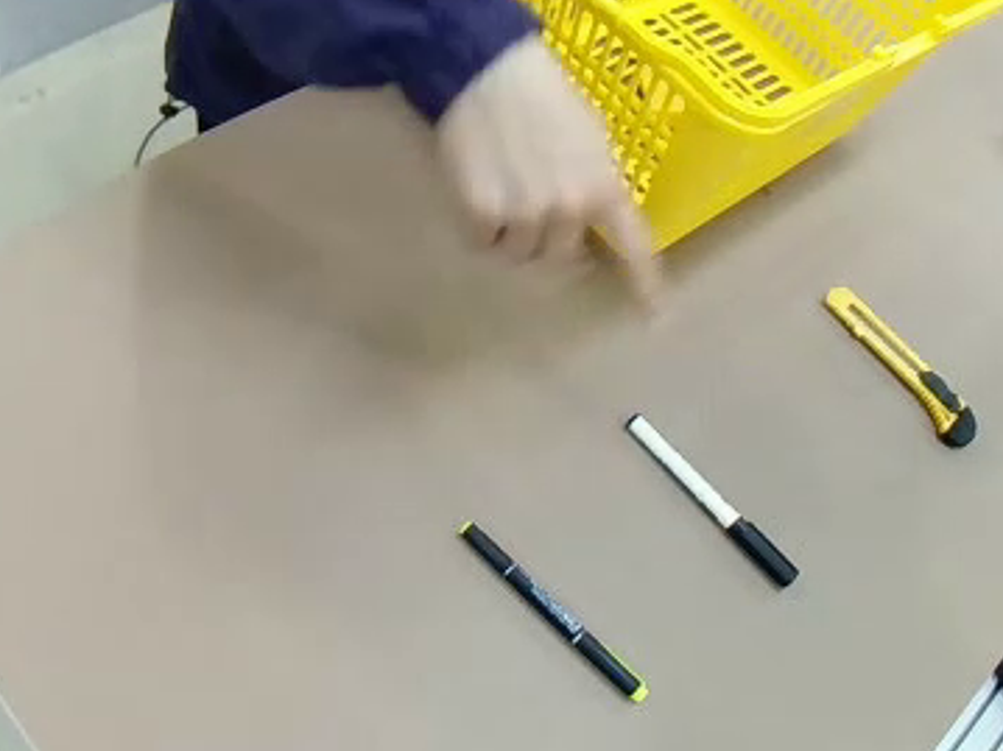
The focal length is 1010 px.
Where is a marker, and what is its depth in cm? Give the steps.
Pixel: (733, 523)
Opposite edges: (630, 420), (792, 582)
Apparent size = sqrt((792 - 630)**2 + (582 - 420)**2) = 229 px
Actual size ~ 13.7 cm
Depth = focal length * actual size / apparent size = 1010 * 13.7 / 229 = 60.4 cm
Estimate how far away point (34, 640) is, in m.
0.450
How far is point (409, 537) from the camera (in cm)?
53.6
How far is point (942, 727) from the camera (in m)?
0.598
